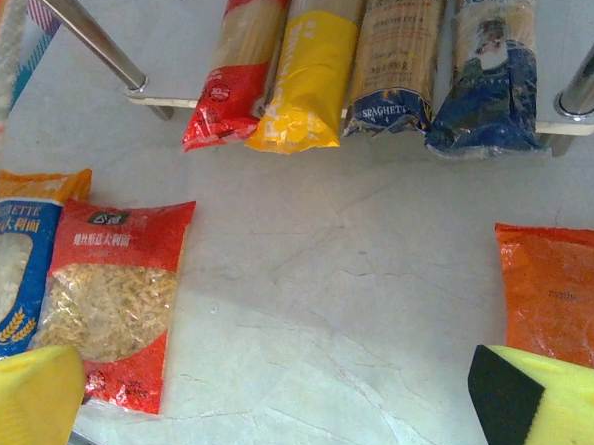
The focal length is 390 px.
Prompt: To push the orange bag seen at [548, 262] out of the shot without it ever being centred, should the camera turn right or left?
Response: left

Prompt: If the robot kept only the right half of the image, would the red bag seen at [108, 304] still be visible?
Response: no

